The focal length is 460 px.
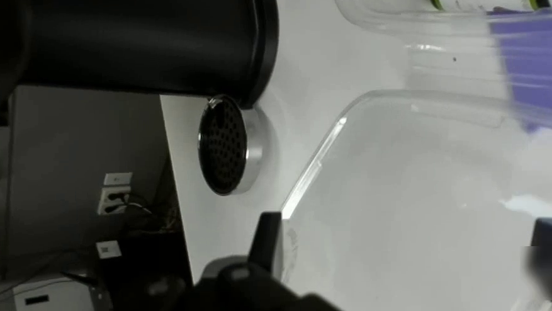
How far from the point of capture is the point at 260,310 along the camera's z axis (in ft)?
0.317

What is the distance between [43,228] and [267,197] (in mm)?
2060

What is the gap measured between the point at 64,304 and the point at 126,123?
2.454 ft

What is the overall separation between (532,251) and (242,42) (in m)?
0.300

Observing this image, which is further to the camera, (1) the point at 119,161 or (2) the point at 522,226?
(1) the point at 119,161

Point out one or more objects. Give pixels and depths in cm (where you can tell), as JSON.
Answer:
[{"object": "black machine", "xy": [138, 18], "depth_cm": 36.3}, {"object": "clear lid", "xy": [421, 201]}]

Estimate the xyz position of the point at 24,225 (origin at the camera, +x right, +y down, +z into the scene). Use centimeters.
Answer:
(-108.8, 30.8, 213.0)

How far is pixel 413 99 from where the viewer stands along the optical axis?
0.283 m

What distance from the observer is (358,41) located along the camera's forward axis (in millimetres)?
319

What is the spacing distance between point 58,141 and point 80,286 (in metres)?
0.582

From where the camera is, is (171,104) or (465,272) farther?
(171,104)

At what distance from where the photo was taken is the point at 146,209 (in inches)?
89.83

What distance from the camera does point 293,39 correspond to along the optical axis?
0.379 metres

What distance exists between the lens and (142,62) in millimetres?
378

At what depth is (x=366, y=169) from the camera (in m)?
0.318

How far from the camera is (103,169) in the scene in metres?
2.118

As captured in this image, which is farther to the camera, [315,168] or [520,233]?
[315,168]

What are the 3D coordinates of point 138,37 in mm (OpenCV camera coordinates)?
(-103, -89, 366)
